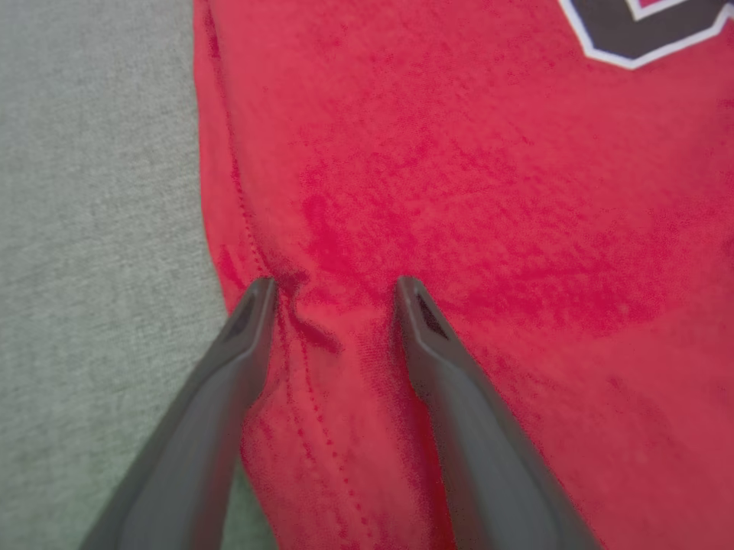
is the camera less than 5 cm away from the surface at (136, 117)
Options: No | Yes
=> No
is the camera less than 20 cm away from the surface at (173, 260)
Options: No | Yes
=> Yes
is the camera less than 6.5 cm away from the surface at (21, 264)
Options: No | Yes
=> No
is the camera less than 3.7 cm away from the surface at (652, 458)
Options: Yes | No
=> No
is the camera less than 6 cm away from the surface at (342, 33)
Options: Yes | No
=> No
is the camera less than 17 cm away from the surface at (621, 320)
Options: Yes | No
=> Yes
